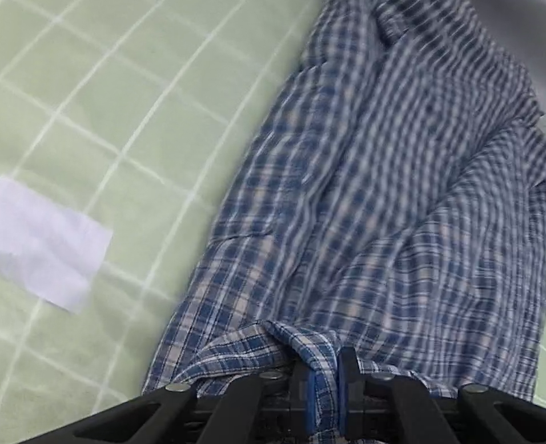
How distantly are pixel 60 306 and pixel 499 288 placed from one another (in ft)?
0.753

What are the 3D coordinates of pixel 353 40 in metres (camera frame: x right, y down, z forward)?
(0.044, -0.108, 0.234)

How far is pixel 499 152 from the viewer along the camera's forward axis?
0.917 ft

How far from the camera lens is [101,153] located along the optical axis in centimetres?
17.3

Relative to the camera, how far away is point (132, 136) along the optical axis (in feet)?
0.599

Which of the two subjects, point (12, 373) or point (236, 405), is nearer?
point (236, 405)

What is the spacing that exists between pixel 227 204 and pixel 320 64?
101 millimetres

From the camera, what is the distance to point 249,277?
0.527 ft

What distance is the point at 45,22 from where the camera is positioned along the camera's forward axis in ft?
0.572

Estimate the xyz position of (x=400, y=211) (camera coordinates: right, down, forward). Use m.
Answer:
(0.066, -0.006, 0.214)

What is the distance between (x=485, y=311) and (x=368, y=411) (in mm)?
158

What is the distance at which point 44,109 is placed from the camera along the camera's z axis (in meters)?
0.165

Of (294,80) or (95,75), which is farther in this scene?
(294,80)

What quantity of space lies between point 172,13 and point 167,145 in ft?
0.276

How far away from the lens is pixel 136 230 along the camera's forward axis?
6.75 inches

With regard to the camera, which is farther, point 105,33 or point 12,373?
point 105,33

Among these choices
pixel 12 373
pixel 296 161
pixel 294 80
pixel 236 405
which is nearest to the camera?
pixel 236 405

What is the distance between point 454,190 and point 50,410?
23.6 centimetres

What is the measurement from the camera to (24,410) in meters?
0.127

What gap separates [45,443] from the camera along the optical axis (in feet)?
0.210

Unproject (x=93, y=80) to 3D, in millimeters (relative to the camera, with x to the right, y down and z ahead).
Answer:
(-85, -66, 181)

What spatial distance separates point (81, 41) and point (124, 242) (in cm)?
10.3

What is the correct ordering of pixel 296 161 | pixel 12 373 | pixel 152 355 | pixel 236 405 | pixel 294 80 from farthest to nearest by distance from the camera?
pixel 294 80 → pixel 296 161 → pixel 152 355 → pixel 12 373 → pixel 236 405
